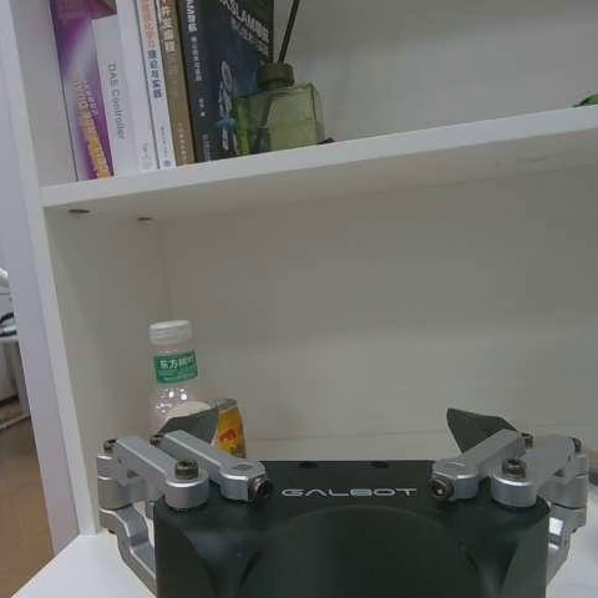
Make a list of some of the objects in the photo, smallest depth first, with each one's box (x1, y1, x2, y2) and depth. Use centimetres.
- book: [157, 0, 196, 164], 47.0 cm
- clear plastic bottle: [150, 320, 217, 435], 47.4 cm
- book: [116, 0, 158, 171], 47.7 cm
- book: [136, 0, 176, 168], 48.1 cm
- book: [51, 0, 113, 179], 49.3 cm
- book: [91, 0, 140, 174], 49.7 cm
- book: [178, 0, 273, 162], 51.3 cm
- green glass bottle: [235, 62, 324, 154], 52.5 cm

